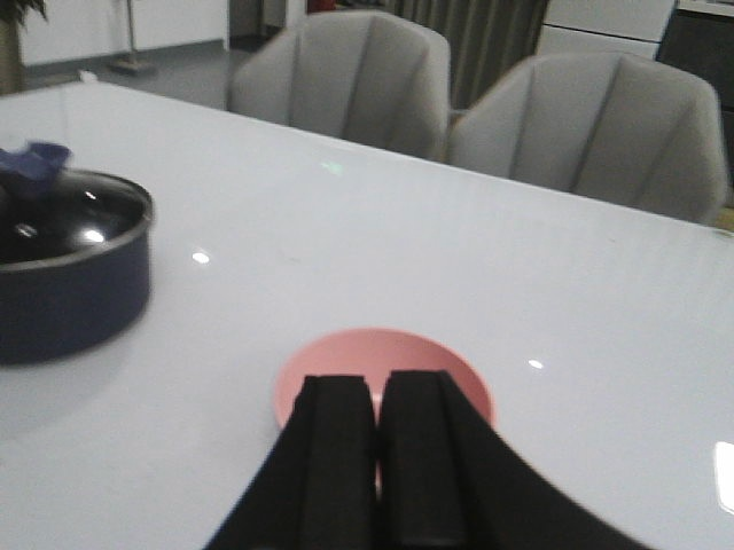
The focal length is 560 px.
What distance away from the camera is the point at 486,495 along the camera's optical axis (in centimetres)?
7.4

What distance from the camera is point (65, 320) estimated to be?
402 millimetres

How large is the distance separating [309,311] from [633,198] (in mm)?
773

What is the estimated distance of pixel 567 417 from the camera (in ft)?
1.407

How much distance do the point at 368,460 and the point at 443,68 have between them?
1.132m

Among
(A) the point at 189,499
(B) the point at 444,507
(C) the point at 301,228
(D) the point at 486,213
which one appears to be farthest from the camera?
(D) the point at 486,213

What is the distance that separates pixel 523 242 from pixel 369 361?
348 millimetres

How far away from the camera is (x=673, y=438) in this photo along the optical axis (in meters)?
0.424

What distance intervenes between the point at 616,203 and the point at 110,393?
948mm

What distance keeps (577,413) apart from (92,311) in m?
0.370

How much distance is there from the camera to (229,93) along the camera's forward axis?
3.936 ft

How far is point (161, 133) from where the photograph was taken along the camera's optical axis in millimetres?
884

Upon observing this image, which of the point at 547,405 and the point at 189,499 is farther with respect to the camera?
the point at 547,405

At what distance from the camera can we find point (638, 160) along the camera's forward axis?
1031 mm

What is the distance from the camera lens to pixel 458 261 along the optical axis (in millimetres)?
625

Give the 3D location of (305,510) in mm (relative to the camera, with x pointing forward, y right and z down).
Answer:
(76, -8, 33)

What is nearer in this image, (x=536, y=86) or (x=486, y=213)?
(x=486, y=213)

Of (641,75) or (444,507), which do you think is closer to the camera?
(444,507)

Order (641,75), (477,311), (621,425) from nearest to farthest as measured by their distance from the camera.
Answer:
(621,425), (477,311), (641,75)

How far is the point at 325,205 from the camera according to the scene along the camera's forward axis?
2.353ft

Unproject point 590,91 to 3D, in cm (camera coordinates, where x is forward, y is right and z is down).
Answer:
(107.7, 42.8, -32.4)

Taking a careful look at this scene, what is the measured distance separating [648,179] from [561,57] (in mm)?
286

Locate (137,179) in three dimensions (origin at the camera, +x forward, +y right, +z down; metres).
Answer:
(0.722, -0.288, -0.105)
